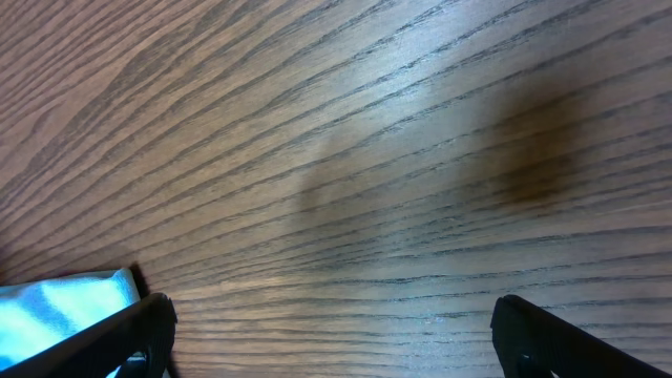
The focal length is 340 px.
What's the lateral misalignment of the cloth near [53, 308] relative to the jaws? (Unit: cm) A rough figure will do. Left 18 cm
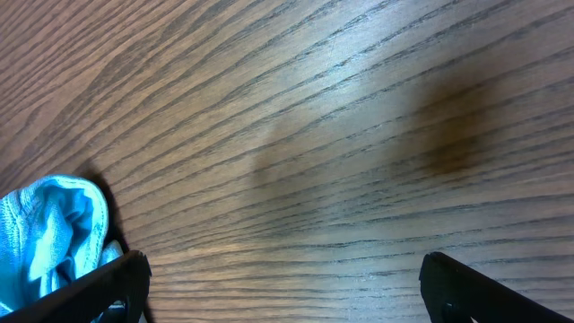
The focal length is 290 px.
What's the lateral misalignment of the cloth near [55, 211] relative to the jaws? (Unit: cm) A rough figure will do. Left 14 cm
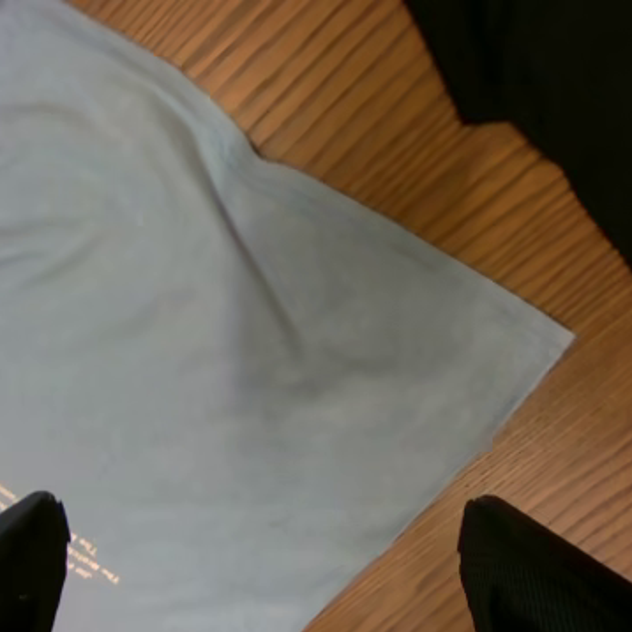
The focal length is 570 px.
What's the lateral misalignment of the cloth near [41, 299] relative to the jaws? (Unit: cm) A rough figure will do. Left 11 cm
